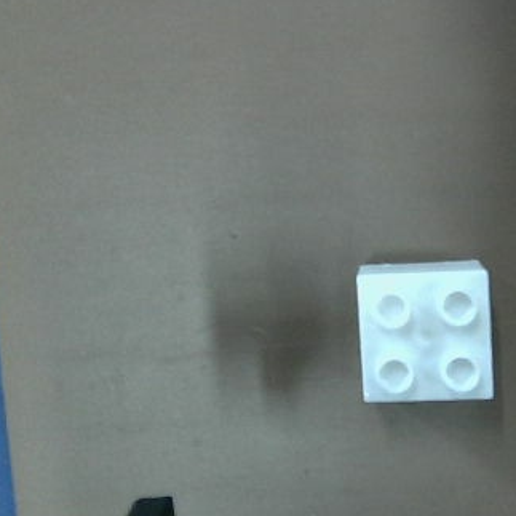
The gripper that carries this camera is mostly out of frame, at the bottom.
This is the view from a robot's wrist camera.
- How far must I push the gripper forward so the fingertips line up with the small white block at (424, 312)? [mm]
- 23 mm.
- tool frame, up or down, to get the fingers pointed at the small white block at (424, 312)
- Up.
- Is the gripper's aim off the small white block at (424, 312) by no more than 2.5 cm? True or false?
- False.
